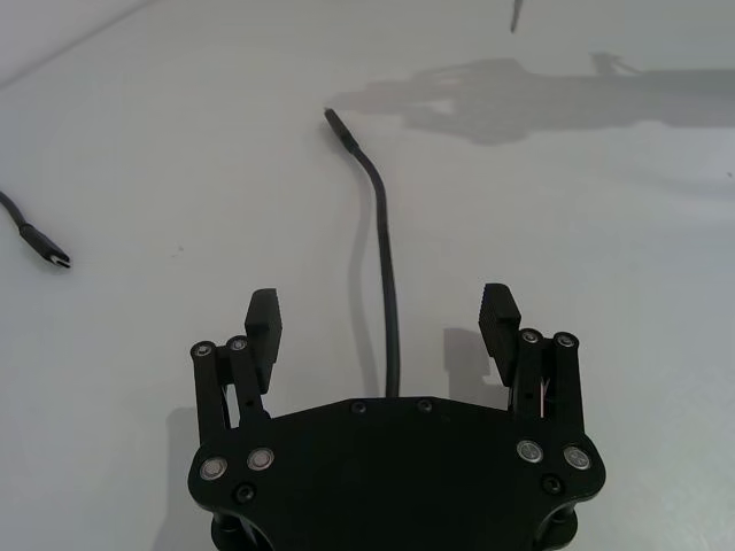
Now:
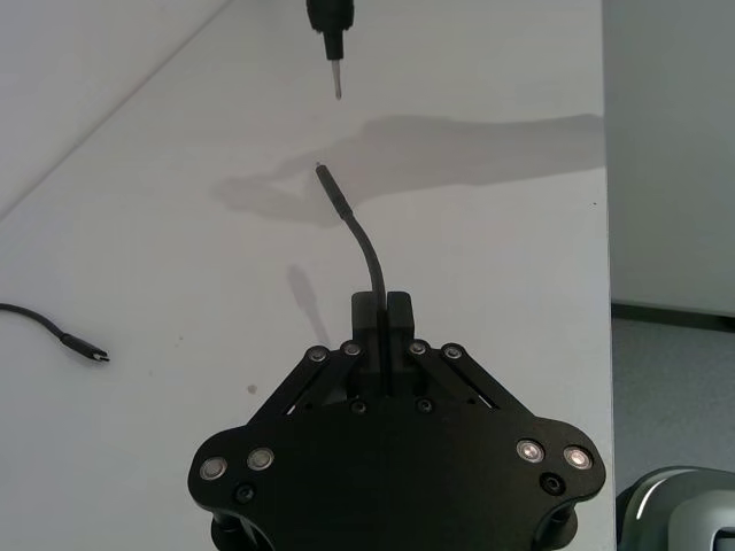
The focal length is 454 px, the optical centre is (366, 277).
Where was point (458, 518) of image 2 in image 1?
on the gripper
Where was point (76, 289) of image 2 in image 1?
[54, 179]
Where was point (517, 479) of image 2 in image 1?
on the gripper
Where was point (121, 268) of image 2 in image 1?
[112, 163]
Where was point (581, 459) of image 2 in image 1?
on the gripper
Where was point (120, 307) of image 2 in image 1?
[101, 205]
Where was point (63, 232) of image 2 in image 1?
[53, 116]
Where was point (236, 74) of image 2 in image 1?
out of view
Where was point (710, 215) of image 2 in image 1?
out of view
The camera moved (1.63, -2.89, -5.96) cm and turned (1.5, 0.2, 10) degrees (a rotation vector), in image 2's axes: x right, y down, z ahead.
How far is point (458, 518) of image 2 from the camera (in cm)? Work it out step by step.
In image 1: it moves with the camera, so can't triangulate
Depth by eye ≈ 8.9 cm
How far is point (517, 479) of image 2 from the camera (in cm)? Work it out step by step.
In image 1: it moves with the camera, so can't triangulate
Depth by eye ≈ 9.7 cm
